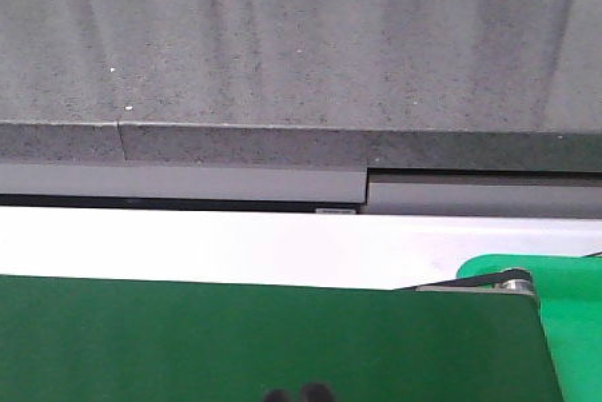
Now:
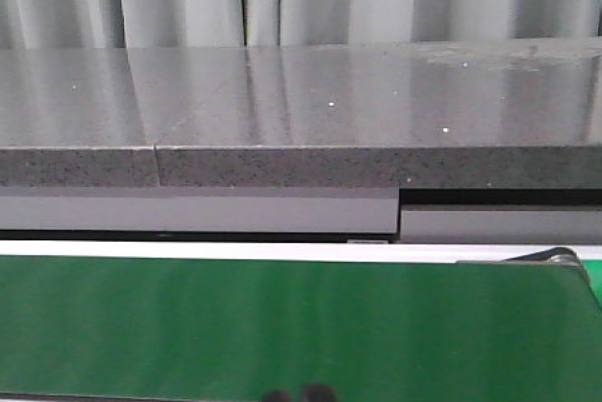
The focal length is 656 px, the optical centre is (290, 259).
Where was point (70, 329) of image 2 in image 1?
[53, 378]
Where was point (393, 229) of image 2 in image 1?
[360, 199]
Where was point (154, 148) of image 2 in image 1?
[117, 124]
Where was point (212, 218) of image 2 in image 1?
[181, 187]
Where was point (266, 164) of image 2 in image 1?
[233, 142]
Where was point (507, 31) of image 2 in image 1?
out of view
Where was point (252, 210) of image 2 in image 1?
[221, 180]
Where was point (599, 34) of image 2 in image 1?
out of view
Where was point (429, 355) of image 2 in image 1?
out of view
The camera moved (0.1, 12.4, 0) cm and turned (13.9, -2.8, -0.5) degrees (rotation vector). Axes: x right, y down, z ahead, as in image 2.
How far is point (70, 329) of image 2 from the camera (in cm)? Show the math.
Match in image 1: (53, 378)
Lens distortion: small
Corrected for the turn = (53, 378) rotated by (-13.9, 2.8, 0.5) degrees = (70, 548)
Shift in y = 548 - 329 = 219 px
Pixels from centre = 548 - 259 = 289 px
Depth = (focal length * move down - pixels from centre * move ahead) / shift = (656 * 12.4 - 289 * 0) / 219 = (8134.4 - 0) / 219 = 8134.4 / 219 = 37.1 cm
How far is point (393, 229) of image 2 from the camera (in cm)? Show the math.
Match in image 1: (360, 199)
Lens distortion: small
Corrected for the turn = (360, 199) rotated by (-13.9, 2.8, 0.5) degrees = (393, 360)
Shift in y = 360 - 229 = 131 px
Pixels from centre = 360 - 259 = 101 px
Depth = (focal length * move down - pixels from centre * move ahead) / shift = (656 * 12.4 - 101 * 0) / 131 = (8134.4 - 0) / 131 = 8134.4 / 131 = 62.1 cm
